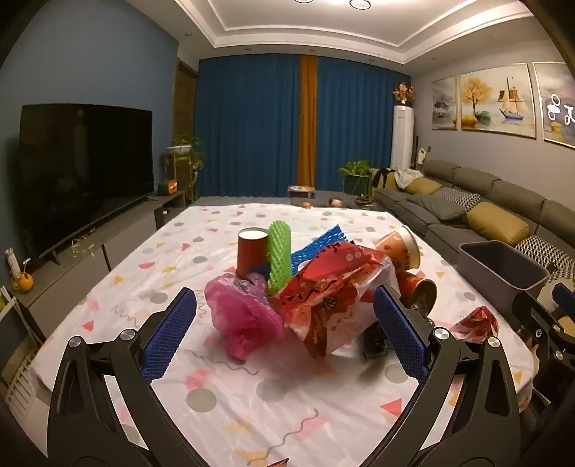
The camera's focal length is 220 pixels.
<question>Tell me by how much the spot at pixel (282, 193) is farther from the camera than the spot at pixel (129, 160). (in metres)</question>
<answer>1.98</answer>
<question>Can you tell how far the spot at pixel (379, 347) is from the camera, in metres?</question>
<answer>0.21</answer>
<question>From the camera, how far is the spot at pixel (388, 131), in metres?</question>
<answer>3.04</answer>
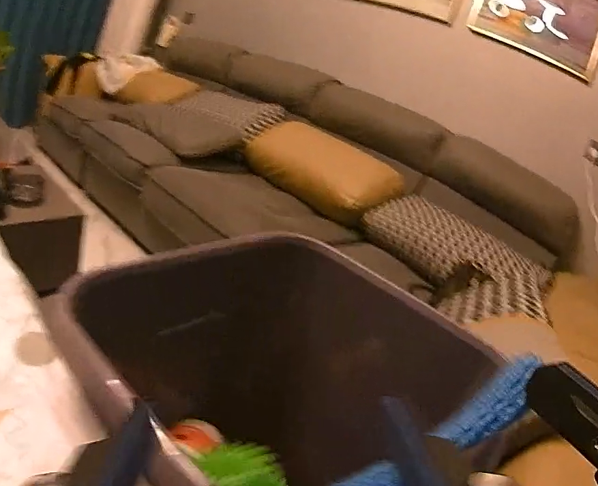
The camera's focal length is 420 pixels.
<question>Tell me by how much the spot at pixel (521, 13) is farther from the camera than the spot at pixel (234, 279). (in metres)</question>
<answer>1.16</answer>
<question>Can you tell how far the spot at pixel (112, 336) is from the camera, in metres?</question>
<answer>0.24</answer>
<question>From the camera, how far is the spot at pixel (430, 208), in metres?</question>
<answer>1.44</answer>
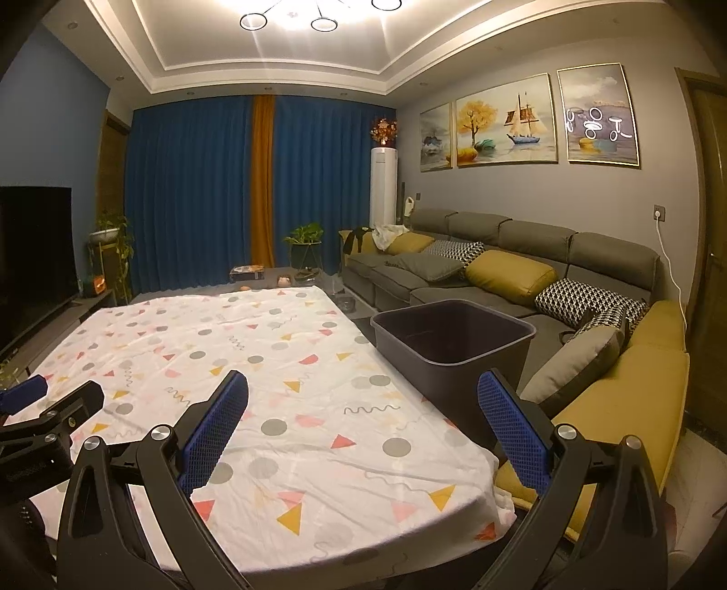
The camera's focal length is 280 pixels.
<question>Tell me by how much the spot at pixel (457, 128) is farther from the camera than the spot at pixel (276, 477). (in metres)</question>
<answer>2.20</answer>
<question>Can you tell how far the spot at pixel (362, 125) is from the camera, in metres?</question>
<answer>3.32</answer>
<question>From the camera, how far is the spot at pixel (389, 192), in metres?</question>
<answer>3.40</answer>
